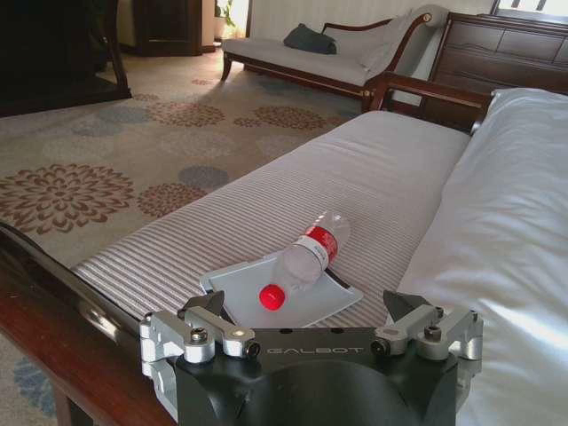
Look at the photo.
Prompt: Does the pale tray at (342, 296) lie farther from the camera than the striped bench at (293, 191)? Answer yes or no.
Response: No.

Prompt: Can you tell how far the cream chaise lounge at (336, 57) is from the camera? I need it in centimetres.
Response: Measured from the camera, the cream chaise lounge at (336, 57) is 320.2 cm away.

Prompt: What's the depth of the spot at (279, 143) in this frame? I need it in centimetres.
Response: The spot at (279, 143) has a depth from the camera of 224.1 cm.

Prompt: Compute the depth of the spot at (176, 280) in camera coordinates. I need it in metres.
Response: The spot at (176, 280) lies at roughly 0.504 m from the camera.

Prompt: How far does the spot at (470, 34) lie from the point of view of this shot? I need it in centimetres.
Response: The distance from the camera to the spot at (470, 34) is 251.3 cm.

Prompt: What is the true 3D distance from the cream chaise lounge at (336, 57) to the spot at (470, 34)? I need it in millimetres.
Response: Measured in 3D, the distance from the cream chaise lounge at (336, 57) to the spot at (470, 34) is 1119 mm.

